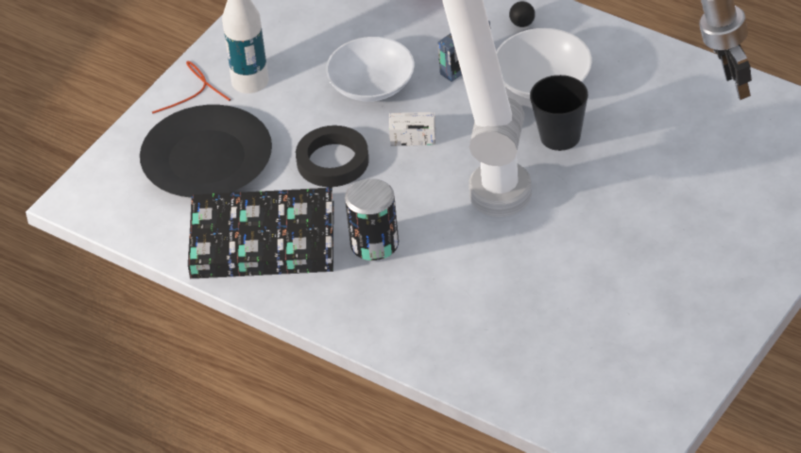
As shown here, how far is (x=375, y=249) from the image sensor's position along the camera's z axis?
4213 mm

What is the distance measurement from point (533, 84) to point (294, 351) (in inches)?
29.90

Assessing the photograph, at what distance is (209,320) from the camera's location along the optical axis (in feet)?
16.425

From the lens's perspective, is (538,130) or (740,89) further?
(538,130)

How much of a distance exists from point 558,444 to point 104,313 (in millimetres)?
1316

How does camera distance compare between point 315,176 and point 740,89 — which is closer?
point 740,89

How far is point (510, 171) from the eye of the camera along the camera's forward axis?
4.243 meters

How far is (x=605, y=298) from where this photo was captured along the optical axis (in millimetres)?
4152

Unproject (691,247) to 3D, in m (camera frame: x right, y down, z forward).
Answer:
(0.437, 0.032, 4.212)

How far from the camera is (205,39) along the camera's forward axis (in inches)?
181.38

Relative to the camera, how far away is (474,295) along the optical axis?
164.31 inches

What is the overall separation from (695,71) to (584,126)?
0.709 feet

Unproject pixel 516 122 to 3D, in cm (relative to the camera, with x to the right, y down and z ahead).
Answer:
(17.3, -15.6, 419.3)

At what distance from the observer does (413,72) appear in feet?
14.827

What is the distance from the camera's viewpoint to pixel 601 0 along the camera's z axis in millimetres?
5527

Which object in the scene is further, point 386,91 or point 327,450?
point 327,450

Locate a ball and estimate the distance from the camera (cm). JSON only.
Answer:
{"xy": [521, 14], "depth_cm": 454.5}

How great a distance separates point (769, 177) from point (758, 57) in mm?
1118
